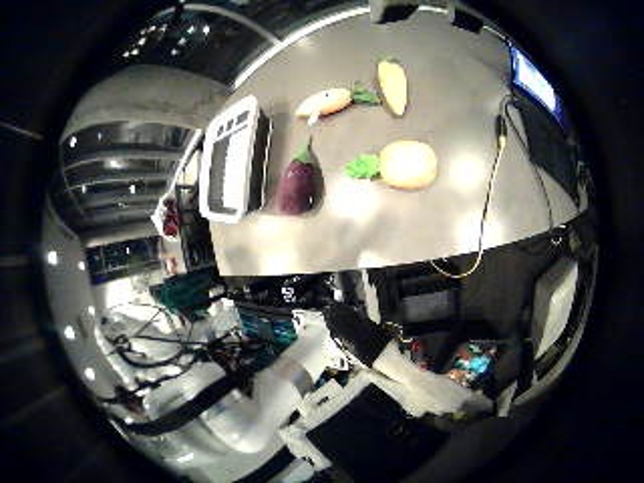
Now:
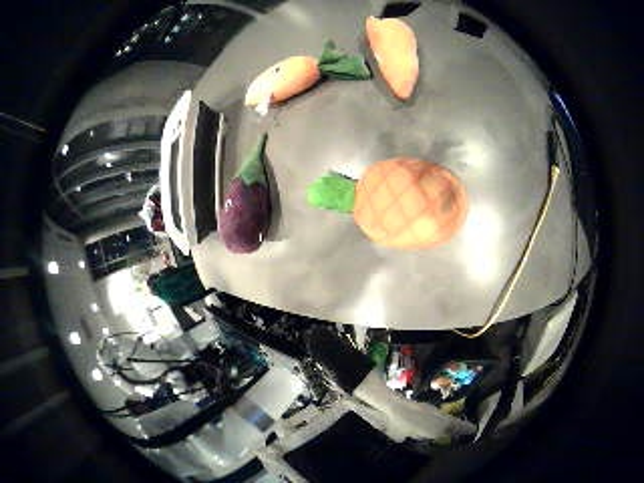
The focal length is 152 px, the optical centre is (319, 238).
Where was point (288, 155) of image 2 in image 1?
[329, 149]
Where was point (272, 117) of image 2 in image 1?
[317, 125]
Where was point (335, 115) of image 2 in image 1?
[360, 126]
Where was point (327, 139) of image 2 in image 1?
[355, 139]
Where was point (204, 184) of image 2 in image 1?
[256, 169]
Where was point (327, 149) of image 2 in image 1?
[356, 145]
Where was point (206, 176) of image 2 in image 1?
[258, 164]
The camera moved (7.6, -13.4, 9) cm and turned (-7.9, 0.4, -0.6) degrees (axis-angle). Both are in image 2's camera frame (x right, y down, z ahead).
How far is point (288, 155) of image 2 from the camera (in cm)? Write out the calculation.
Match in image 1: (329, 149)
Lens distortion: too large to triangulate
Estimated depth ≈ 22.6 cm
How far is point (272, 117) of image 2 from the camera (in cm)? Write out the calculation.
Match in image 1: (317, 125)
Lens distortion: too large to triangulate
Estimated depth ≈ 22.1 cm
